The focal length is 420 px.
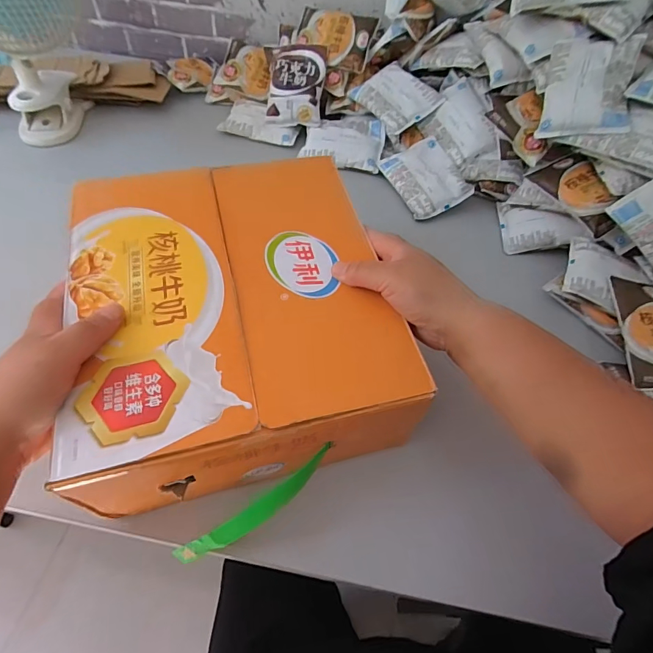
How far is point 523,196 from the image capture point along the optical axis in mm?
572

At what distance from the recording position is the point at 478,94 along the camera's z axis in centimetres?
61.8

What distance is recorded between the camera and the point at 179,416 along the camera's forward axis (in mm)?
297

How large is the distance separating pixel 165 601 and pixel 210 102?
1.09 m

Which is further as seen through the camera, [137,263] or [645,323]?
[645,323]

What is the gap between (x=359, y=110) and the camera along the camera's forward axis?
26.93 inches

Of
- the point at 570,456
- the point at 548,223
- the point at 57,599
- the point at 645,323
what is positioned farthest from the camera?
the point at 57,599

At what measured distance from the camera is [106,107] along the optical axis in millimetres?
706

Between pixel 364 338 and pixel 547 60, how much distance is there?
46.0 centimetres

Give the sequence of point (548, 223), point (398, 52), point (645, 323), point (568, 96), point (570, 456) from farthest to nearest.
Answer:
point (398, 52) → point (548, 223) → point (568, 96) → point (645, 323) → point (570, 456)

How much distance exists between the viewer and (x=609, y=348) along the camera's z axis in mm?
476

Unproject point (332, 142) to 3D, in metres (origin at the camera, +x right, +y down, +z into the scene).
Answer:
(0.010, -0.283, 0.645)

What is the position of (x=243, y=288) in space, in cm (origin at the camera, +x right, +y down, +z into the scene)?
(-7.2, -3.3, 36.7)

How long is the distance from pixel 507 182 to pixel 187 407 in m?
0.53

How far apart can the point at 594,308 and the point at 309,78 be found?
52.6cm

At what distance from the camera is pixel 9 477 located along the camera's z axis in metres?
0.28

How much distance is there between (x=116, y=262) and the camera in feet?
1.22

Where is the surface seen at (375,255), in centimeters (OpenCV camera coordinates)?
(4.6, -6.7, 39.7)

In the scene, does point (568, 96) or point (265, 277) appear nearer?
point (265, 277)

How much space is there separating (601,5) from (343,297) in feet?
1.60

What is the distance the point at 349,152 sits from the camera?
0.64 metres

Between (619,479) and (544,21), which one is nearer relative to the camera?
(619,479)

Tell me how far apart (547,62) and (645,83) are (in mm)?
114
